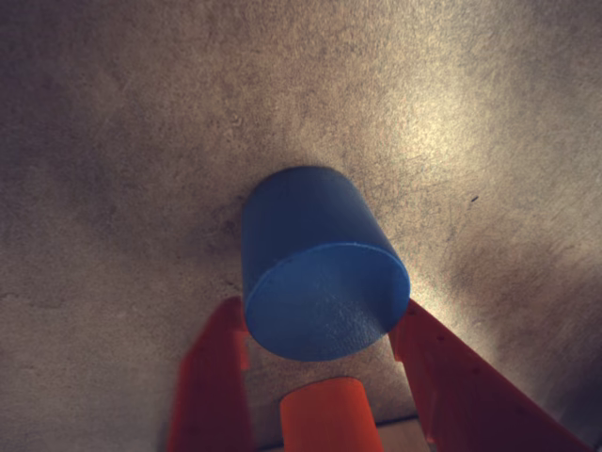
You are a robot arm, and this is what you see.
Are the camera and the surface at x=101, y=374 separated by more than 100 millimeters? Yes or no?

Yes.

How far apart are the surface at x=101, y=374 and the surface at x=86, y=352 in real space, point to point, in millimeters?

14 millimeters.

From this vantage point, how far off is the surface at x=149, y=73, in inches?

4.3 inches.

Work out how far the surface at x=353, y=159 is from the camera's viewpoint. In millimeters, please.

143 millimeters.

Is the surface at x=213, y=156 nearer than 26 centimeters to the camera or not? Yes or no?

Yes.

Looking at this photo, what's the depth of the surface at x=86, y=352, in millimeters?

173 millimeters.

